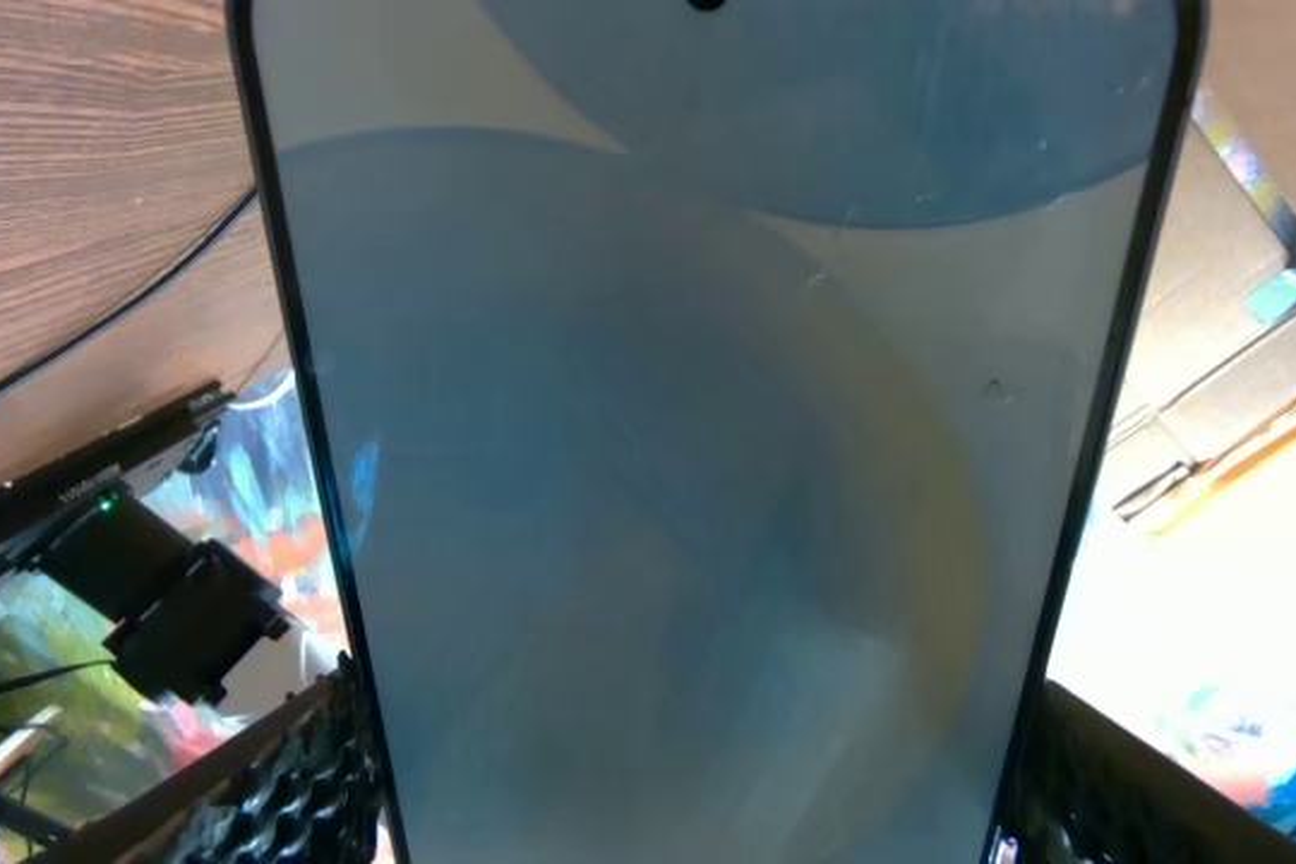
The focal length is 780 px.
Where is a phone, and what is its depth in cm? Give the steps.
Pixel: (714, 248)
Edge pixels: (308, 430), (1105, 430)
Apparent size = 1105 − 308 = 797 px
Physical size ≈ 7.5 cm
Distance from the camera = focal length × physical size / apparent size = 780 × 7.5 / 797 = 7.3 cm
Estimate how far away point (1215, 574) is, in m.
1.026
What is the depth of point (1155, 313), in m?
0.907
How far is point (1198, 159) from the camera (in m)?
0.837
